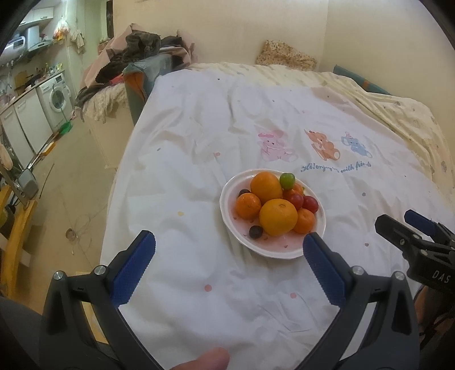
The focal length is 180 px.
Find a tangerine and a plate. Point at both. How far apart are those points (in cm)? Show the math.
Tangerine: pixel (266, 185), depth ≈ 29.8 cm
Plate: pixel (285, 247), depth ≈ 26.3 cm
Offset in the image plane ≈ 10.4 cm
Depth offset = 29.8 - 26.3 = 3.5 cm
Total distance = √(offset in the image plane² + depth offset²) = √(10.4² + 3.5²) = 11.0 cm
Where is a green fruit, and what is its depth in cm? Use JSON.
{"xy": [286, 179], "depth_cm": 30.7}
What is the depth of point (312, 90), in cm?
78.2
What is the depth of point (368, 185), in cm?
34.8
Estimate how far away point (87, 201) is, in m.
0.848
